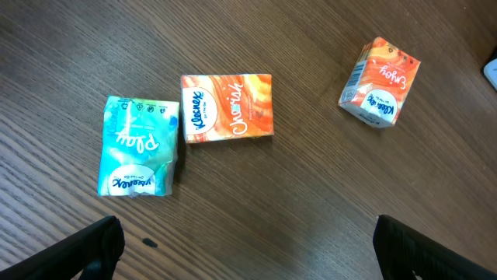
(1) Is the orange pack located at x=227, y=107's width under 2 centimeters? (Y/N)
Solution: N
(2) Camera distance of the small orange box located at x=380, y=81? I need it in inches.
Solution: 9.2 inches, roughly.
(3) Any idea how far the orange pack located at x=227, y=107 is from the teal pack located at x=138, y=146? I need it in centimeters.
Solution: About 7.0 centimeters apart.
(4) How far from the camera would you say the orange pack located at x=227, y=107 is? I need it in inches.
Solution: Approximately 7.7 inches.
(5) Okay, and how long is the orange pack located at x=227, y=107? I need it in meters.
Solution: It's about 0.071 meters long.
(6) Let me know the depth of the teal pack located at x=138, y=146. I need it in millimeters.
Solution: Approximately 173 millimeters.
